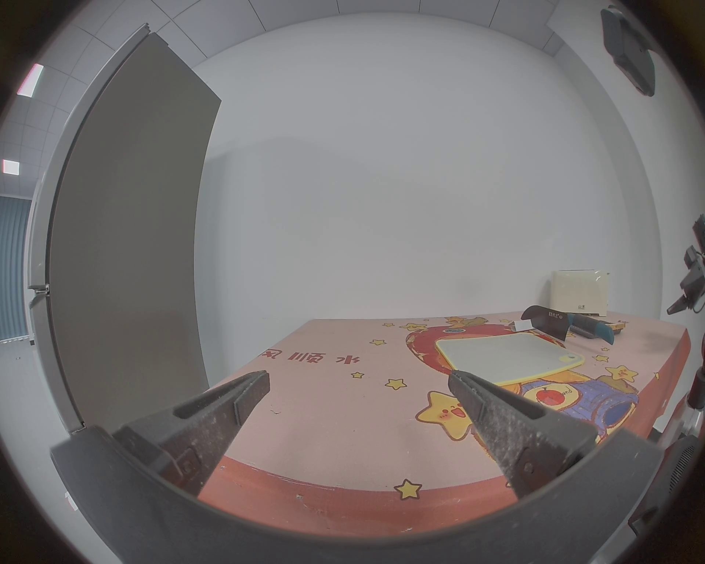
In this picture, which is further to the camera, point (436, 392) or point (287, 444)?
point (436, 392)

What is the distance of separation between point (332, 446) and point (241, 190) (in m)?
0.887

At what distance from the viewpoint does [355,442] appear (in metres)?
0.150

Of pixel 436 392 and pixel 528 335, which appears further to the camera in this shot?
pixel 528 335

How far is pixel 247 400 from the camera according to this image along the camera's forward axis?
7.4 cm

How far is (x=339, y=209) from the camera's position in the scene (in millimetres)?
667

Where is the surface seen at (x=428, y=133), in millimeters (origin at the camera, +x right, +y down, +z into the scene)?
(289, -602, 630)

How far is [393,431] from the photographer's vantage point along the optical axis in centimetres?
16.3

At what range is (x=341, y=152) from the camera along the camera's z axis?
65.6 cm

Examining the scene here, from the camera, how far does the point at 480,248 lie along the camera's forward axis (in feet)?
2.093

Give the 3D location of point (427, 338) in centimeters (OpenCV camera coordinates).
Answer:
(17.1, 13.5, 43.9)

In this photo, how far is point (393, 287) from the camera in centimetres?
66.3

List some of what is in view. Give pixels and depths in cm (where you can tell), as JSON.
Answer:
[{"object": "cutting board", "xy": [506, 357], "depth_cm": 28.5}, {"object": "grey partition panel", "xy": [125, 241]}]

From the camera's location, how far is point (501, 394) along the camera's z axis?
0.063m

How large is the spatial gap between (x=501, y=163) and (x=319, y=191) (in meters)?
0.771

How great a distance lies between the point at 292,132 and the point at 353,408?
950 millimetres

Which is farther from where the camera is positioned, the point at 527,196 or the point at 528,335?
the point at 527,196

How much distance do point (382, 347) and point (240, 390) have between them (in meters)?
0.355
